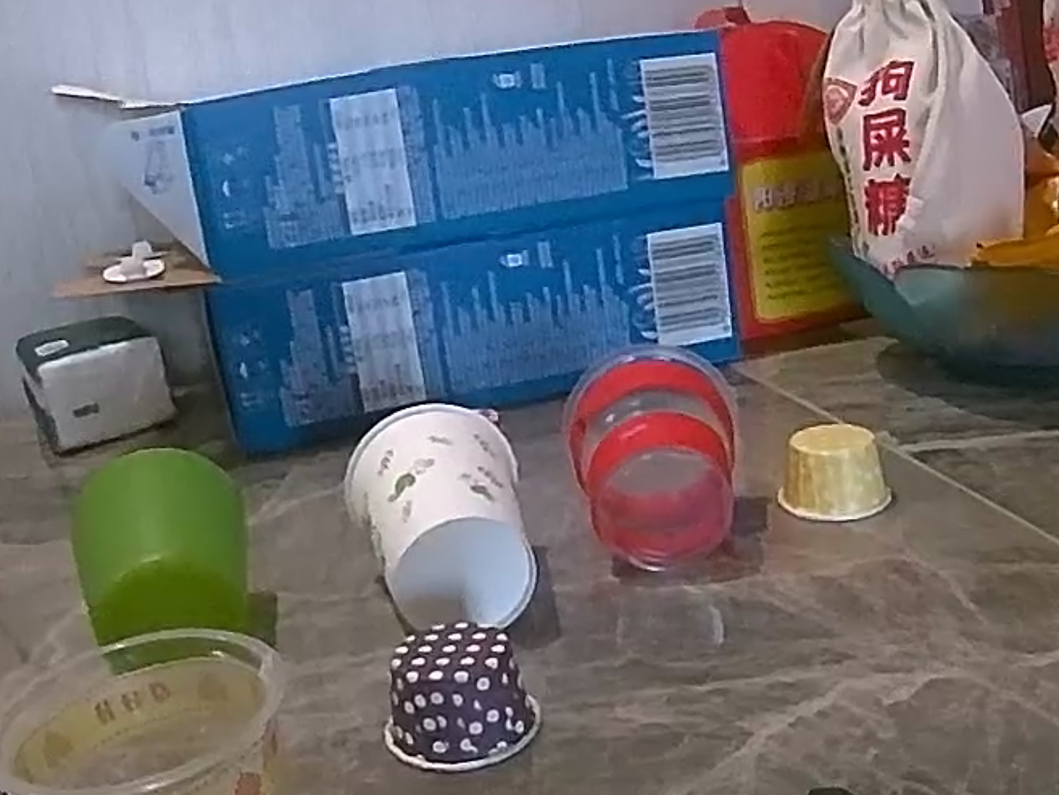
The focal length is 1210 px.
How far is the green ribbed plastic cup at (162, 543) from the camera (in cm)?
45.9
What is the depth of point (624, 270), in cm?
67.4
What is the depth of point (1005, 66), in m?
0.80
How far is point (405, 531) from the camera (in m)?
0.42
